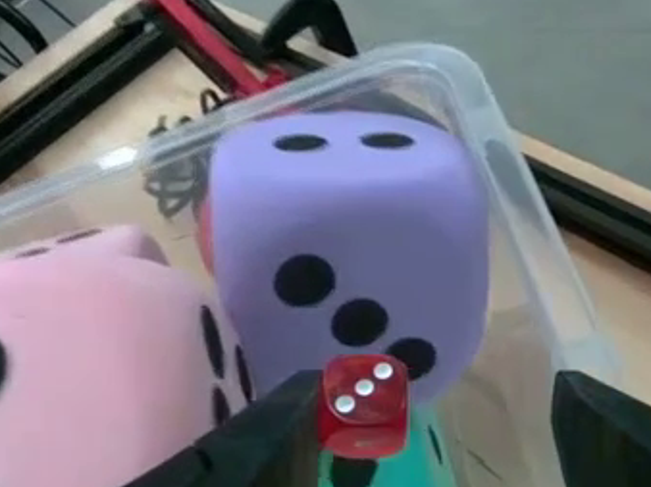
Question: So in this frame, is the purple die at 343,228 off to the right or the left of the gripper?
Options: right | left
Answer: left

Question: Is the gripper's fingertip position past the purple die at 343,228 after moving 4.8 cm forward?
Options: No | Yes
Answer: No

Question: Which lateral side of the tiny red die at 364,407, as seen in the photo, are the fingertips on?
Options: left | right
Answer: right

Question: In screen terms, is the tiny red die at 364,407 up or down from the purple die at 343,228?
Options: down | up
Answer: down

